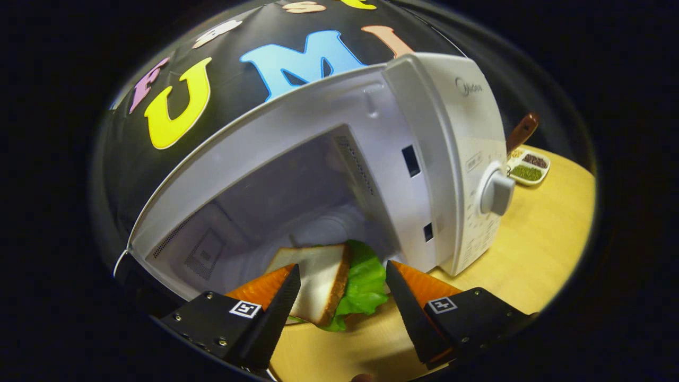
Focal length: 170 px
Question: How far off is the open microwave @ (x=371, y=158) from whoever took this picture?
Answer: 3.8 inches

Question: Which has more distance from the camera: the surface at (x=419, y=209) or the surface at (x=419, y=130)?
Answer: the surface at (x=419, y=209)

Question: Please compute the straight-line distance between the open microwave @ (x=371, y=158) and the surface at (x=266, y=146).
Answer: 2.4 inches

Question: closer to camera: the surface at (x=216, y=118) or the surface at (x=266, y=146)?
Answer: the surface at (x=266, y=146)

